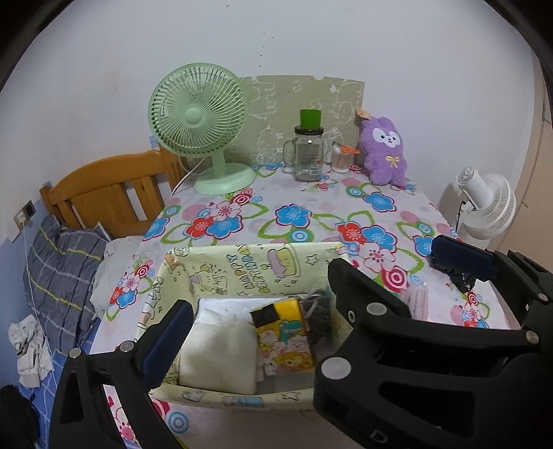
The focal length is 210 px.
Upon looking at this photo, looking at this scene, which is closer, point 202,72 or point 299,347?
point 299,347

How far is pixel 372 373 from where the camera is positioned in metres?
0.045

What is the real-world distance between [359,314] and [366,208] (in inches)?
16.59

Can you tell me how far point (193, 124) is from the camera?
0.350 meters

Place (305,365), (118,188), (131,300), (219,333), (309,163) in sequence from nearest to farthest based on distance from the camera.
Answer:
(305,365) < (219,333) < (131,300) < (309,163) < (118,188)

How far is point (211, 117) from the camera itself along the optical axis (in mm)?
351

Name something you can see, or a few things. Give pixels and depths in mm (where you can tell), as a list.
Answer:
- white folded cloth (218, 352): 189 mm
- green lid (310, 119): 444 mm
- plaid pillow (62, 263)
- white fan (484, 204)
- yellow tissue pack (283, 338): 186 mm
- pale yellow cartoon-print box (242, 266): 231 mm

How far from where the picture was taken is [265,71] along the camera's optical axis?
456 millimetres

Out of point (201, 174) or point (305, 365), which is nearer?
point (305, 365)

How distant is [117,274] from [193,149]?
1.151 ft

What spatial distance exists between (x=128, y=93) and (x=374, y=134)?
788 millimetres

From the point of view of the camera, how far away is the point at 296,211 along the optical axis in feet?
1.436

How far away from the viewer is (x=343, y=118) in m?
0.551

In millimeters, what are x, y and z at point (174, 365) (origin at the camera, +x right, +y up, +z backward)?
(-110, -130, -175)

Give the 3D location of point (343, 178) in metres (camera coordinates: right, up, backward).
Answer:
(0.183, 0.177, -0.562)

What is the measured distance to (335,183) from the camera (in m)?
0.538

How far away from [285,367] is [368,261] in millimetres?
224

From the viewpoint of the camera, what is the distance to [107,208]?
0.684m
